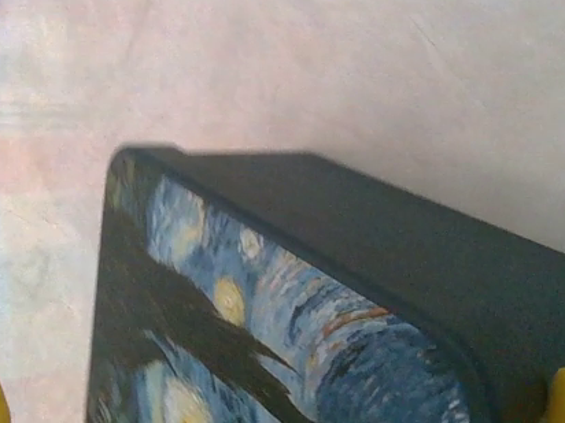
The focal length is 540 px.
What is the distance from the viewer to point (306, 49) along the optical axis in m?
0.198

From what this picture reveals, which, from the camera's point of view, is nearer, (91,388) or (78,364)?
(91,388)

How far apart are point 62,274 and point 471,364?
362 mm

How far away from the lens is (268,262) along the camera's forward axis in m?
0.117

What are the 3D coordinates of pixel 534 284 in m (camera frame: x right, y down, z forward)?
(0.054, 0.016, 0.117)

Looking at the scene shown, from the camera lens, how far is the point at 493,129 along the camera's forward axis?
0.492ft

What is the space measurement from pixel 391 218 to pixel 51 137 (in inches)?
12.55

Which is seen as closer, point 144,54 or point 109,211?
point 109,211

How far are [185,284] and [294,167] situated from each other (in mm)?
56

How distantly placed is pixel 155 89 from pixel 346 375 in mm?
213

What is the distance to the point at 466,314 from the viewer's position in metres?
0.095

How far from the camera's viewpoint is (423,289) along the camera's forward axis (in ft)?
0.335

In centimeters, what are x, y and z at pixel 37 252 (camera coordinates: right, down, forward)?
(-19.8, 3.3, 42.9)

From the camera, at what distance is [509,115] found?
146mm

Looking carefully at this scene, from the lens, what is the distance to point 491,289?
0.360 feet

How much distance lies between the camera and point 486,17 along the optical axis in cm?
14.8

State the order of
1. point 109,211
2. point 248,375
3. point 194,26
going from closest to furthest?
point 248,375, point 109,211, point 194,26

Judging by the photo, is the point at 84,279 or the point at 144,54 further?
the point at 84,279

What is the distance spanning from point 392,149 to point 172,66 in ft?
0.449

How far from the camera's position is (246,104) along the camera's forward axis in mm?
225

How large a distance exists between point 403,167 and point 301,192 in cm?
4.1

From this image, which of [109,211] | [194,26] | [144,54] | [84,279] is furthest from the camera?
[84,279]

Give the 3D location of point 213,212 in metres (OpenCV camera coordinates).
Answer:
(-0.017, 0.000, 0.130)
